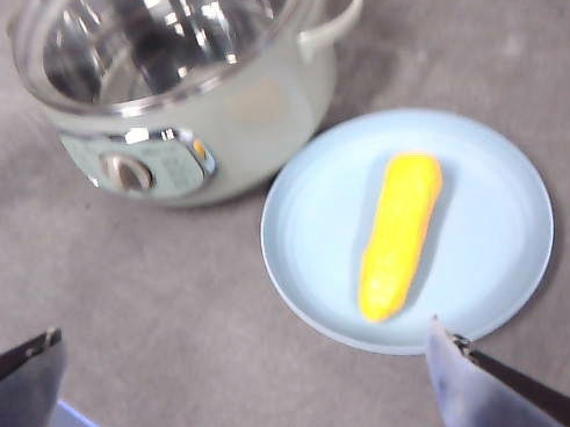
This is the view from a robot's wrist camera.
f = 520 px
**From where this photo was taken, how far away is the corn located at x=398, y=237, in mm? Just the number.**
355

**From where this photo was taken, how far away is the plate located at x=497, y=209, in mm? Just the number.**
377

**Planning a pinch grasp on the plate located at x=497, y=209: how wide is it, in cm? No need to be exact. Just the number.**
20

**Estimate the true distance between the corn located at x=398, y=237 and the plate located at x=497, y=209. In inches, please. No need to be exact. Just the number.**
3

